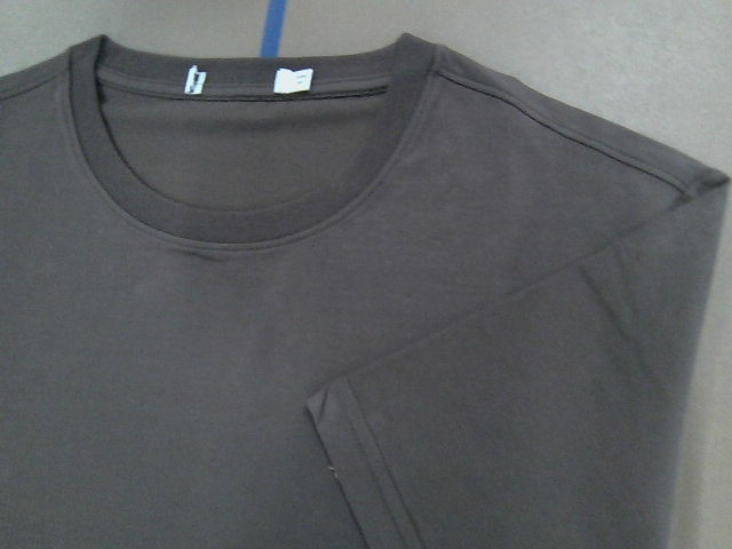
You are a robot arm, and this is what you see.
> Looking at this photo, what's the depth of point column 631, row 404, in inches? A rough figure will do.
Estimated at 9 inches.
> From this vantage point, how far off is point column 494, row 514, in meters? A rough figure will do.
0.22 meters.
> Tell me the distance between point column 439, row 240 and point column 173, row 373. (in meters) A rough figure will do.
It's about 0.14 meters.
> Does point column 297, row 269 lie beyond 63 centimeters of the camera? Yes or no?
no
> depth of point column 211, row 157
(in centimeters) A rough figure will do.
27 centimeters.
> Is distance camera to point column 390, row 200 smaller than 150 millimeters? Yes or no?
no
